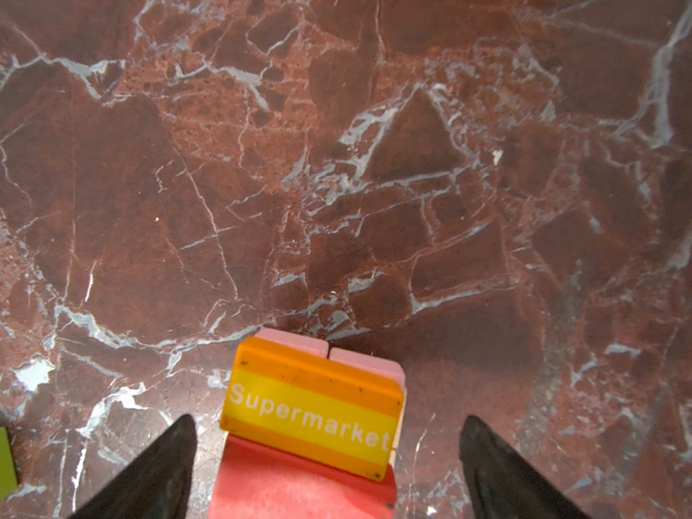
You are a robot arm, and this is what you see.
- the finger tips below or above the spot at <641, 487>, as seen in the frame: above
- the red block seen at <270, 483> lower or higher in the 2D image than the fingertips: lower
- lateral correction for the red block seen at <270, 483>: left
